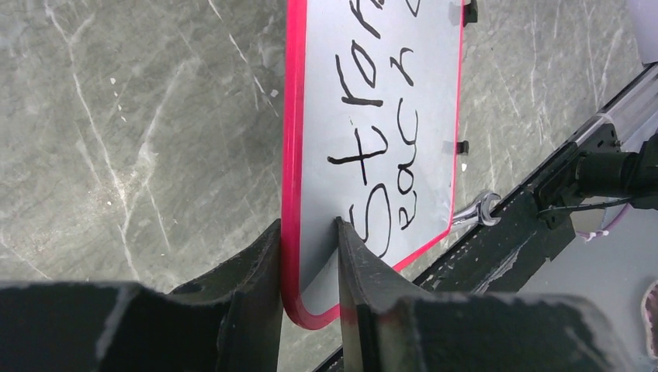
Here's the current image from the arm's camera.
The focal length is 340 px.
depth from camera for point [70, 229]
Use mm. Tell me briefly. In this image, the depth of point [70, 229] is roughly 251 millimetres.
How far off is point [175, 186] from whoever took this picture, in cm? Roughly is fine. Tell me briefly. The range from the camera to point [175, 186] is 28 centimetres.
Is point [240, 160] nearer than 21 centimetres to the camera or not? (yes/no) No.
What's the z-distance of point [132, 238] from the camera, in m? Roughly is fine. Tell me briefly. From the viewpoint of this photo, point [132, 238] is 0.27 metres away.
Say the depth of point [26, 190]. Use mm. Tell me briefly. From the viewpoint of this photo, point [26, 190] is 240 millimetres away.
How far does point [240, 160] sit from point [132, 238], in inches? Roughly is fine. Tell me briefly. The segment joining point [132, 238] and point [240, 160] has a length of 4 inches.
